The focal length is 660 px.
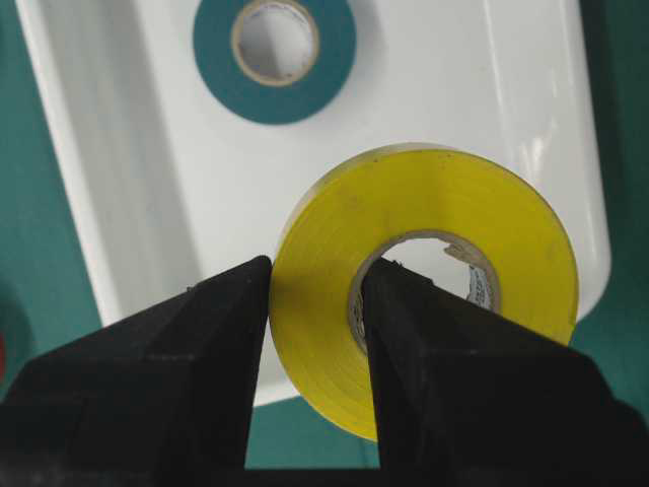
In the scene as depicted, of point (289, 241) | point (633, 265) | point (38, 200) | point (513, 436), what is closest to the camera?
point (513, 436)

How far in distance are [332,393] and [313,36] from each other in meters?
0.18

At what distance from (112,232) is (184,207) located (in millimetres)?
44

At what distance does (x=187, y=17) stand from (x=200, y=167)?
65mm

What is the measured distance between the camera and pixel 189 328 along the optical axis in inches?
4.06

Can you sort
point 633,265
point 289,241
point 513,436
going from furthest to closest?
point 633,265 → point 289,241 → point 513,436

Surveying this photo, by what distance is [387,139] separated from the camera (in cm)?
30.9

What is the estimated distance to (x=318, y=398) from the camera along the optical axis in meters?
0.15

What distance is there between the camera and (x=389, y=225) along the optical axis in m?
0.14

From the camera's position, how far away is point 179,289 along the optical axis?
30.7 centimetres

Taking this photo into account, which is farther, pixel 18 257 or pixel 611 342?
pixel 611 342

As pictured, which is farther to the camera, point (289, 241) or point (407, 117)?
point (407, 117)

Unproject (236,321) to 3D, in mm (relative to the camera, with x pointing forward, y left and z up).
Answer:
(120, 15, -12)

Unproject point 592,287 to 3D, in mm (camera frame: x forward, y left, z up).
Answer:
(290, -120, -15)

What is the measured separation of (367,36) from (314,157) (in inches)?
2.36

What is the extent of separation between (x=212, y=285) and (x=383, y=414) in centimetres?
4.1

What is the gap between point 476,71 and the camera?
0.31m

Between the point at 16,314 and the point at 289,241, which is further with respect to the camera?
the point at 16,314

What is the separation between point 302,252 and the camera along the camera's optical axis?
142mm

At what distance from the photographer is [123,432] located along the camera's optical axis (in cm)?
7.8

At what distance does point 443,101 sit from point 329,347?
0.20m

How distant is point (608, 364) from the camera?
1.122 feet

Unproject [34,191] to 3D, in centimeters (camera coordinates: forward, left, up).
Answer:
(29.2, 12.6, 2.8)
